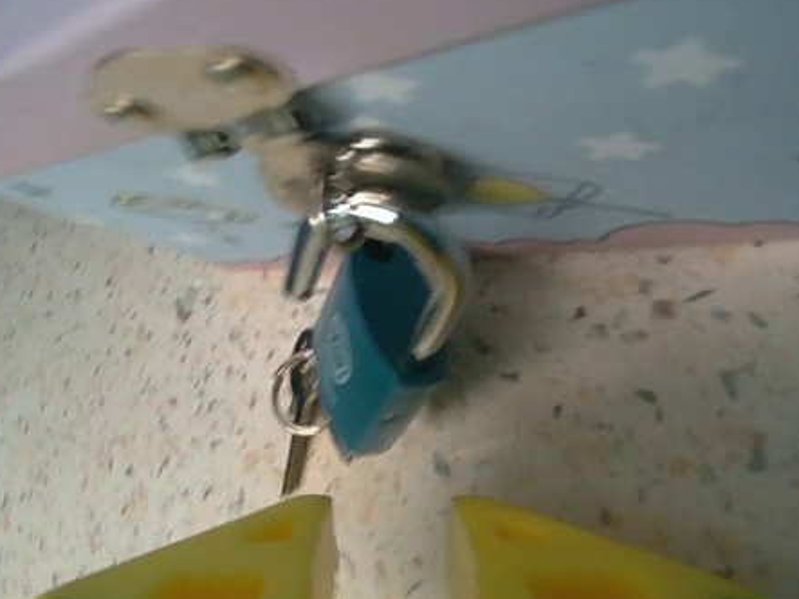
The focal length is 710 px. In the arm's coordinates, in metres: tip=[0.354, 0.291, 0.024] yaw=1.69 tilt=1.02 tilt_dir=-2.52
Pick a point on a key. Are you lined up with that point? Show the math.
Key: at (293, 451)
Spot straight below the gripper: (457, 533)
Gap right in the picture ≈ -0.033 m
Gap up in the picture ≈ 0.015 m
Picture right, in the arm's axes = (cos(yaw), sin(yaw)) = (cos(1.69), sin(1.69)) = (-0.119, 0.993)
Picture up, in the arm's axes = (-sin(yaw), cos(yaw)) = (-0.993, -0.119)
Move = gap right × picture right + gap up × picture up = -0.033 × (-0.119, 0.993) + 0.015 × (-0.993, -0.119) = (-0.011, -0.035) m
Goal = tip + move = (0.354, 0.291) + (-0.011, -0.035) = (0.343, 0.256) m
Distance to move = √((-0.011)² + (-0.035)²) = 0.037 m
Lined up (within 0.02 m)? 0.037 ≥ 0.02, so no
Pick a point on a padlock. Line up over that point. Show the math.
Padlock: at (376, 343)
Spot straight below the gripper: (457, 533)
Gap right in the picture ≈ 0.006 m (as if seen from straight overhead; perspective puts the point's pixel left of the landing spot)
Gap up in the picture ≈ 0.022 m
Picture right, in the arm's axes = (cos(yaw), sin(yaw)) = (cos(1.69), sin(1.69)) = (-0.119, 0.993)
Picture up, in the arm's axes = (-sin(yaw), cos(yaw)) = (-0.993, -0.119)
Move = gap right × picture right + gap up × picture up = 0.006 × (-0.119, 0.993) + 0.022 × (-0.993, -0.119) = (-0.023, 0.003) m
Goal = tip + move = (0.354, 0.291) + (-0.023, 0.003) = (0.331, 0.294) m
Distance to move = √((-0.023)² + 0.003²) = 0.023 m
Lined up already (within 0.02 m)? 0.023 ≥ 0.02, so no
